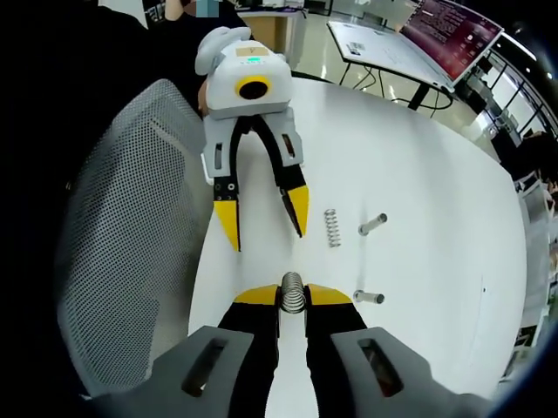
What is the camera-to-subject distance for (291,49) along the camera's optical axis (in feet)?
5.566

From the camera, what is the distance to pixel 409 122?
0.357 meters

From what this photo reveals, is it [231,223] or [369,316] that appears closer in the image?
[231,223]

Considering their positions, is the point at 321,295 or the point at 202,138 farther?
the point at 202,138

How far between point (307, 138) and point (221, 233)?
8.34 inches

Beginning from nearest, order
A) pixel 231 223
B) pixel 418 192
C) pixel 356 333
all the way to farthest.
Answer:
pixel 356 333 → pixel 231 223 → pixel 418 192

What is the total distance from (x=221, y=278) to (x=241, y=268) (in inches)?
1.14

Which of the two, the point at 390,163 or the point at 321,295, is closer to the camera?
the point at 321,295

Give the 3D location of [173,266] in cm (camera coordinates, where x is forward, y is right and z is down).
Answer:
(21.5, -15.7, 8.6)

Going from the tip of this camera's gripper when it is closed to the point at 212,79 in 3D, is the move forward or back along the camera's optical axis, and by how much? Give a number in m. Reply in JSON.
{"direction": "back", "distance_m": 0.019}

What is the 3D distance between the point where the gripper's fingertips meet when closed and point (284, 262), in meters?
0.101

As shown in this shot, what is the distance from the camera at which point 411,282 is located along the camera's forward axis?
21.4 cm

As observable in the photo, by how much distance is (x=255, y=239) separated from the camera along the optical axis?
236mm

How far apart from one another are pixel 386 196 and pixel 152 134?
0.346 metres

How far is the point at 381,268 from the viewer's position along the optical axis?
0.733 feet

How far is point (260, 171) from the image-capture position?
0.913ft

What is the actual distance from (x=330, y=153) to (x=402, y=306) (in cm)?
27.2

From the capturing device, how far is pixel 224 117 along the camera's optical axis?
0.150m

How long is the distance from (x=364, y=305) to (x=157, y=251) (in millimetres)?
278

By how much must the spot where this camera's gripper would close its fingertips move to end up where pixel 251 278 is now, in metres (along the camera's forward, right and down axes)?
(0.091, -0.047, 0.029)

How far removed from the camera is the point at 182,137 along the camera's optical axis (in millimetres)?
209

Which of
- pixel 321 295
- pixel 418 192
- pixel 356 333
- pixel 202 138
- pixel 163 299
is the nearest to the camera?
pixel 356 333

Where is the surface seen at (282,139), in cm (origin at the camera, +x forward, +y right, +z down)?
(16.9, -0.4, -6.4)

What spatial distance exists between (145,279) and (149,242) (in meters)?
0.049

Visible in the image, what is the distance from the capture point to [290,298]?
0.353 feet

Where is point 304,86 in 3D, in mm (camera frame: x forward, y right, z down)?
(381, 45, -291)

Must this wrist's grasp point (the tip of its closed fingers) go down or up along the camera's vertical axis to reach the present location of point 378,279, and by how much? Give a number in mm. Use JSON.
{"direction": "down", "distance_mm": 40}
